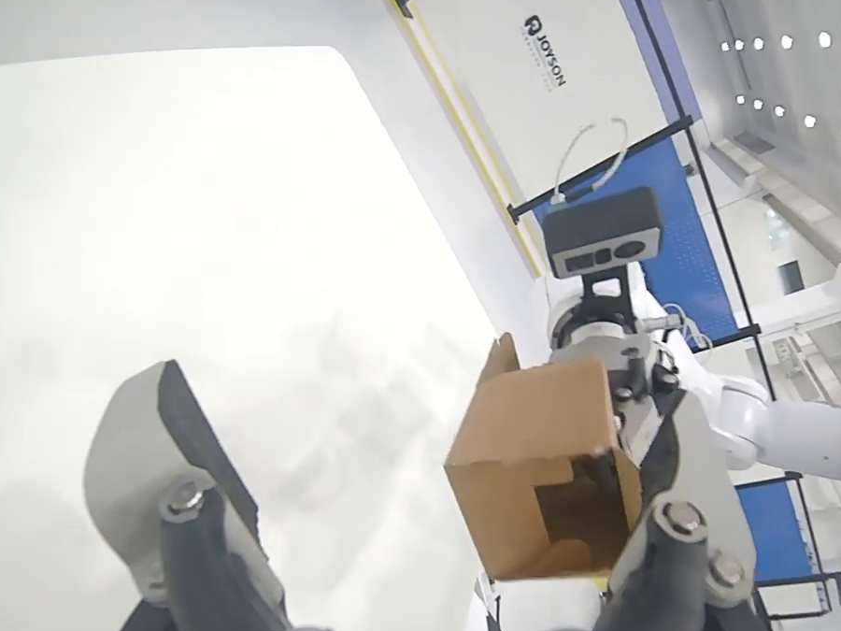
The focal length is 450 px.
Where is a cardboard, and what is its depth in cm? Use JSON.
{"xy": [542, 480], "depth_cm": 20.5}
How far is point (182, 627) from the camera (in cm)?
6.3
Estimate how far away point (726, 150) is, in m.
5.359
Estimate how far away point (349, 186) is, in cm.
53.0
